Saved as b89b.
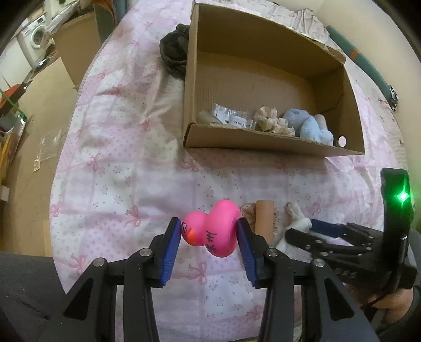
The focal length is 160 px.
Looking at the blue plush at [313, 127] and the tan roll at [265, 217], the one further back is the blue plush.
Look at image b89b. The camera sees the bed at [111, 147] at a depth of 0.173 m.
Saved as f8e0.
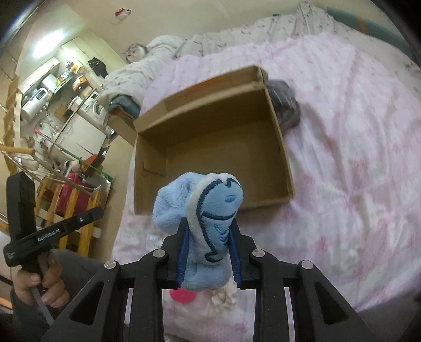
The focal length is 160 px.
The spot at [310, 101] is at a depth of 0.315 m.
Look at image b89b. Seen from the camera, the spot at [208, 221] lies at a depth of 0.113 m.
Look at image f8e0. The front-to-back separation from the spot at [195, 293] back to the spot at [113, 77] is 0.401 m.
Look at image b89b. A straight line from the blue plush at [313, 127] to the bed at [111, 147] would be 0.279 m long.
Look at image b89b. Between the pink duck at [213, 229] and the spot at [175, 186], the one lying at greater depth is the spot at [175, 186].
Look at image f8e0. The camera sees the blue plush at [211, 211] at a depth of 0.094 m.
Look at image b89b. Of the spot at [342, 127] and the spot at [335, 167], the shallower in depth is the spot at [342, 127].
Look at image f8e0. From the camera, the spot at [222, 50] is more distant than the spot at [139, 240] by 0.322 m.
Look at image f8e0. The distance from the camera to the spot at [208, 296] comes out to 0.237 m.
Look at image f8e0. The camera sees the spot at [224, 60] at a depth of 0.619 m.
